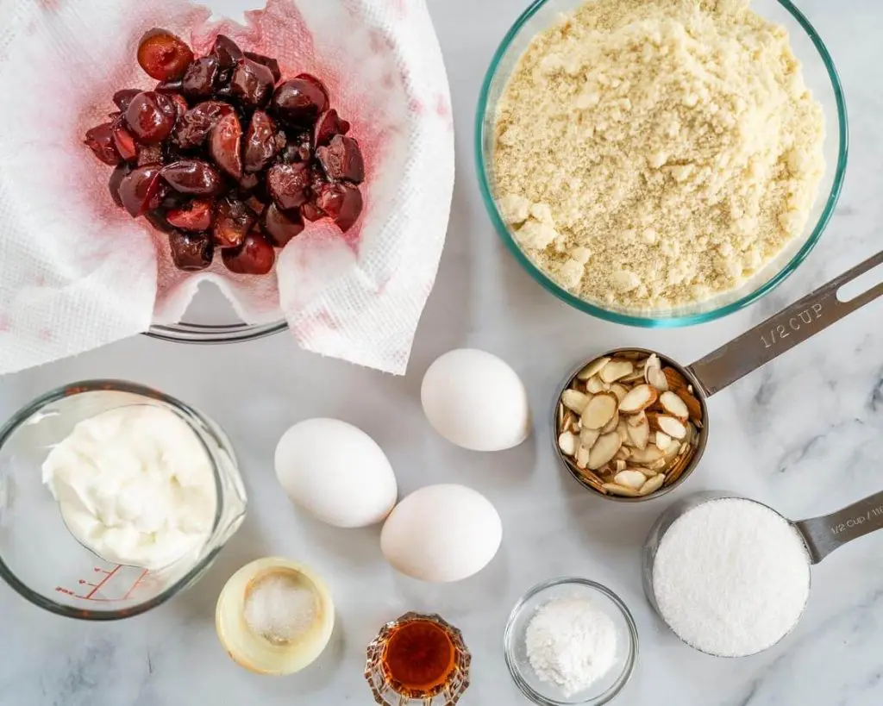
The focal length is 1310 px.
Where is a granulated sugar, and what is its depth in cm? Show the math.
Position in the image: (730, 577)
Edges: (702, 505), (760, 649)
Apparent size = √((760 − 702)² + (649 − 505)²) = 155 px
Actual size ≈ 7.2 cm
Distance from the camera = focal length × actual size ÷ apparent size = 1310 × 7.2 ÷ 155 = 60.9 cm
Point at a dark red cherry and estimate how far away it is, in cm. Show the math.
Position in the image: (227, 146)
Edges: (224, 115), (230, 176)
Apparent size = √((230 − 224)² + (176 − 115)²) = 61 px
Actual size ≈ 2.5 cm
Distance from the camera = focal length × actual size ÷ apparent size = 1310 × 2.5 ÷ 61 = 53.7 cm
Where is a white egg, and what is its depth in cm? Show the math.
Position in the image: (441, 533)
Edges: (380, 544), (501, 523)
Apparent size = √((501 − 380)² + (544 − 523)²) = 123 px
Actual size ≈ 5.5 cm
Distance from the camera = focal length × actual size ÷ apparent size = 1310 × 5.5 ÷ 123 = 58.6 cm
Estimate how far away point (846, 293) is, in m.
0.633
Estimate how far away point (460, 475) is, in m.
0.637
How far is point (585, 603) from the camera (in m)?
0.622
